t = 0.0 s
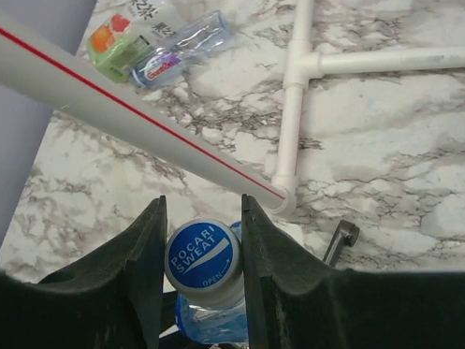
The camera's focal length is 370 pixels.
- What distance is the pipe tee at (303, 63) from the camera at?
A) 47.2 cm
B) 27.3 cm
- A
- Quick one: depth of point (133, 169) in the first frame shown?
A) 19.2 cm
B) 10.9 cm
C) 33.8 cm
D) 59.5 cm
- D
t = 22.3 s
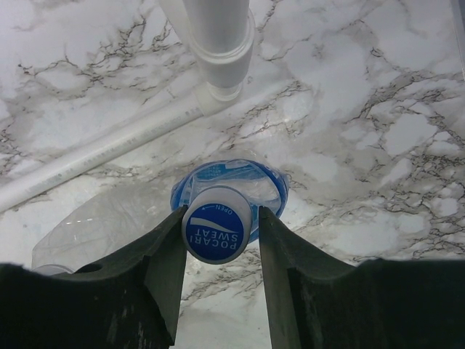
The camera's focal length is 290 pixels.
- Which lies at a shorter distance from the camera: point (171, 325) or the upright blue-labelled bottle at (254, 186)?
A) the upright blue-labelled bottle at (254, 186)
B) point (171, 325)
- B
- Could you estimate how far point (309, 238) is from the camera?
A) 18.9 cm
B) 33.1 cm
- B
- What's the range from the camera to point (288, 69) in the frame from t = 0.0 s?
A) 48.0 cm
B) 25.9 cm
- A
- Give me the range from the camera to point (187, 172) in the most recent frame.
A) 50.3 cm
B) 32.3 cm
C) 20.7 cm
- B
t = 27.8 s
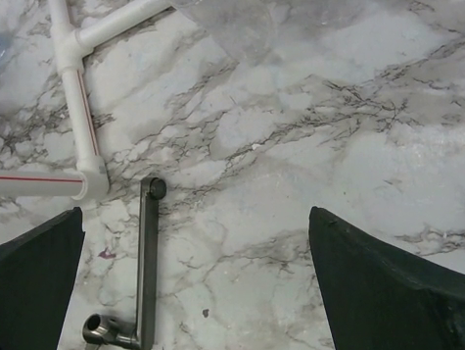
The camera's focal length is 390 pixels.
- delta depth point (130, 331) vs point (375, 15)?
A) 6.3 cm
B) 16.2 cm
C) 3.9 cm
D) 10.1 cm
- A
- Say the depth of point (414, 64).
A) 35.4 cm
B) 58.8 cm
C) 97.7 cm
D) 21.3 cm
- A
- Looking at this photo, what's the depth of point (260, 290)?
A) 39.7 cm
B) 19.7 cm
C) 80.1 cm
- A
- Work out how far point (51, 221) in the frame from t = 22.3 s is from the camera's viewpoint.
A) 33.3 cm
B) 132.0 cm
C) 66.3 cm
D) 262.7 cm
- A
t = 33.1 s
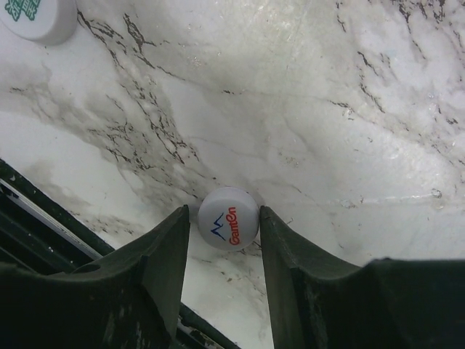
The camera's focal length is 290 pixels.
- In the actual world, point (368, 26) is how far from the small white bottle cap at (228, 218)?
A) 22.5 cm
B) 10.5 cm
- B
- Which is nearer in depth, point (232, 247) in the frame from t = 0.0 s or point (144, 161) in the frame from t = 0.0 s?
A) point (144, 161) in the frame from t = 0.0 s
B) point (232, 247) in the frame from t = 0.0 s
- B
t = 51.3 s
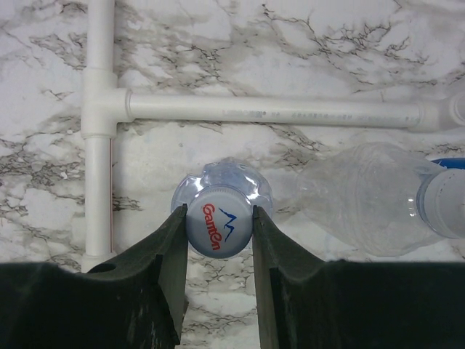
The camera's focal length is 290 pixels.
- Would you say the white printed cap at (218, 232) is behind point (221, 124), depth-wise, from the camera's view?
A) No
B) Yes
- A
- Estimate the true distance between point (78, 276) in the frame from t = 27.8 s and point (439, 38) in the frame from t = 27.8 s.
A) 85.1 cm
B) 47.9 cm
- B
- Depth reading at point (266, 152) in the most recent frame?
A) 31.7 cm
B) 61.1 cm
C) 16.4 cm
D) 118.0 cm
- A
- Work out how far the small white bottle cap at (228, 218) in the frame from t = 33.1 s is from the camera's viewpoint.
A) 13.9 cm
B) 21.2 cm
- A
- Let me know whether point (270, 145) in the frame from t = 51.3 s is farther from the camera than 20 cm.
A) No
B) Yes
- B
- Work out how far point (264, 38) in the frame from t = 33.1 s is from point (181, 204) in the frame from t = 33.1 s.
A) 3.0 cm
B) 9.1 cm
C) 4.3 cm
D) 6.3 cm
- B
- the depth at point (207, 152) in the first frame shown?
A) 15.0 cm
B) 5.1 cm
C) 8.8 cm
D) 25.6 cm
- D
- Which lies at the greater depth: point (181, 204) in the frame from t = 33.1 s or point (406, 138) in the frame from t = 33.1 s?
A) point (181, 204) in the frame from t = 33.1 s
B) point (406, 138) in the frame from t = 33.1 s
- A
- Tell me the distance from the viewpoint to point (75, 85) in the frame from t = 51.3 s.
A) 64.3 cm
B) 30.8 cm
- B
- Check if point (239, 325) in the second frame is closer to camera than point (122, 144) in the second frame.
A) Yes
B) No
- B
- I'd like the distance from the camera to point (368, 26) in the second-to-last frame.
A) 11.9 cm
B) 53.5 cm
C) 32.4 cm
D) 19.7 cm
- A
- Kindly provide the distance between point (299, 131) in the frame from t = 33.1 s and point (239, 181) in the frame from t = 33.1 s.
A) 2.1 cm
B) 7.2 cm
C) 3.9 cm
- C
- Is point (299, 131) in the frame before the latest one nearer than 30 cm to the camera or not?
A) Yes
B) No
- A
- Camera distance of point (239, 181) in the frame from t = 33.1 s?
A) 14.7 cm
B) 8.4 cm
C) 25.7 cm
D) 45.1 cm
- A
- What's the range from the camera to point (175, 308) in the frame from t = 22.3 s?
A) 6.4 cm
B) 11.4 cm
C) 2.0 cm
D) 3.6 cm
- B
